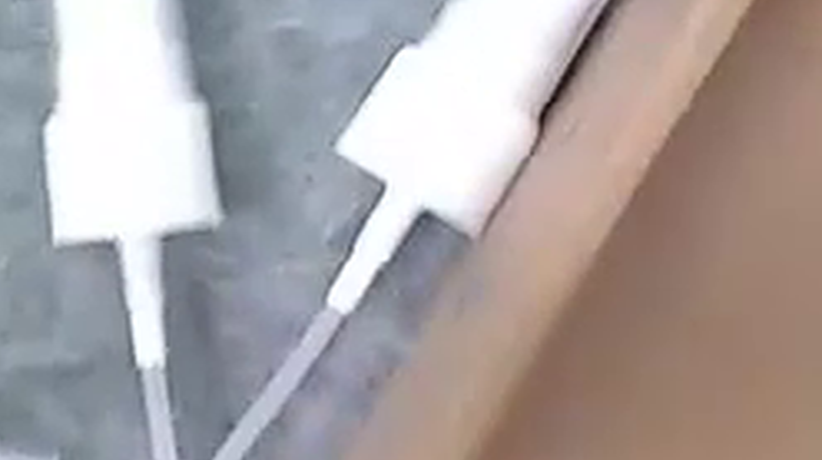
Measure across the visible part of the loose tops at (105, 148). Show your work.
True size: about 2.5 cm
Opposite edges: (45, 156), (209, 135)
Size in pixels = sqrt((209 - 45)^2 + (156 - 135)^2) = 165 px
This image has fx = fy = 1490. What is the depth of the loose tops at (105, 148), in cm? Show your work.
Distance = focal length * true size / size in pixels = 1490 * 2.5 / 165 = 22.6 cm
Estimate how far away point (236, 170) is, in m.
0.24
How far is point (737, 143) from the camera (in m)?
0.24
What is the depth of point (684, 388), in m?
0.24
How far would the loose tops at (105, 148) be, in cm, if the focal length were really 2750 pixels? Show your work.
Distance = focal length * true size / size in pixels = 2750 * 2.5 / 165 = 41.7 cm
